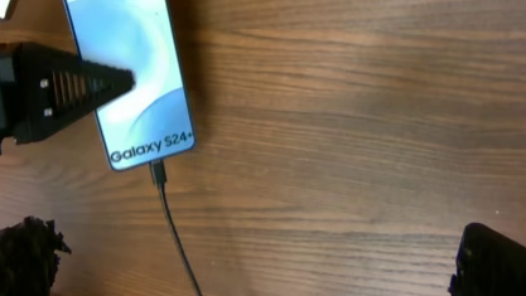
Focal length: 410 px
Along the gripper's own axes, the phone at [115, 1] is offset from the fingertips by 4.5 inches to the left, 0.2 inches up and 9.5 inches forward.
